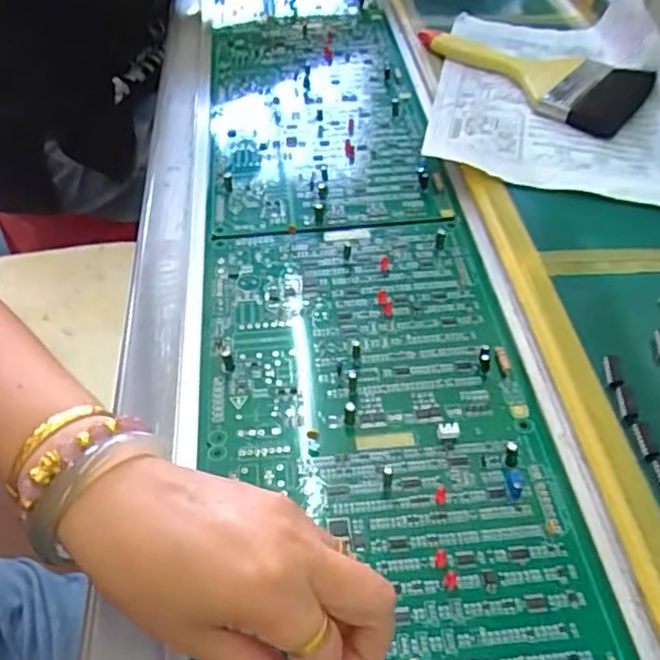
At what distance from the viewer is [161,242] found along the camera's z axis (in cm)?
45.8

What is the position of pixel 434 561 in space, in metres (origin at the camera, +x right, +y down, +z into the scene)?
(0.050, 0.110, 0.304)

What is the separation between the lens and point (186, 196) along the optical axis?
49.3cm

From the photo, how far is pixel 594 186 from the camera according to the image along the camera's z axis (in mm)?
488

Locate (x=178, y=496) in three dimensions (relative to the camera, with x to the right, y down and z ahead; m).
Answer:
(-0.057, 0.062, 0.238)

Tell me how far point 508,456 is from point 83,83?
86.0cm

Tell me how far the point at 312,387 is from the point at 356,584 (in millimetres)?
160

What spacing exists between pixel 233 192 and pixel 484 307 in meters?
0.217

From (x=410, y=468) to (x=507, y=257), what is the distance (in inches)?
6.82

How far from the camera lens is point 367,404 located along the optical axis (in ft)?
1.210

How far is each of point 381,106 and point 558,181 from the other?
18.7 centimetres

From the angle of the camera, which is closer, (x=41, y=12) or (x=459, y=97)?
(x=459, y=97)

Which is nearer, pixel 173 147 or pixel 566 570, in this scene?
pixel 566 570

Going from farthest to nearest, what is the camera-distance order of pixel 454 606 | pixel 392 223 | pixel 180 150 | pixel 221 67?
pixel 221 67, pixel 180 150, pixel 392 223, pixel 454 606

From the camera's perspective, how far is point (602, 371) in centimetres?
36.8

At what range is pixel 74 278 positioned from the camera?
77.0 cm

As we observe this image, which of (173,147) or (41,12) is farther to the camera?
(41,12)

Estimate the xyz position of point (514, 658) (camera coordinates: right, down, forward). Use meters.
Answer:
(0.080, 0.142, 0.276)

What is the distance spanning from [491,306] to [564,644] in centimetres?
20.5

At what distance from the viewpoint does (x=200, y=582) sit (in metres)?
0.217

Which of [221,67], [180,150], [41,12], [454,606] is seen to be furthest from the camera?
[41,12]

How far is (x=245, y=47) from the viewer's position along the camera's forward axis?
0.689m

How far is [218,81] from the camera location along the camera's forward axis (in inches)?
25.72
